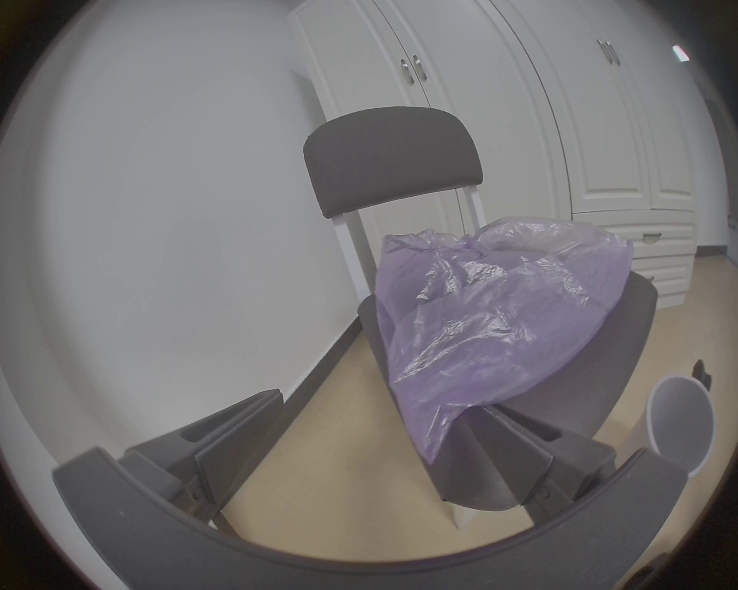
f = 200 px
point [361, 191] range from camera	34 centimetres
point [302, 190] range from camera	81 centimetres
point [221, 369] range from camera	48 centimetres
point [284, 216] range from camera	72 centimetres
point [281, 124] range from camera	69 centimetres
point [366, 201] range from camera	35 centimetres
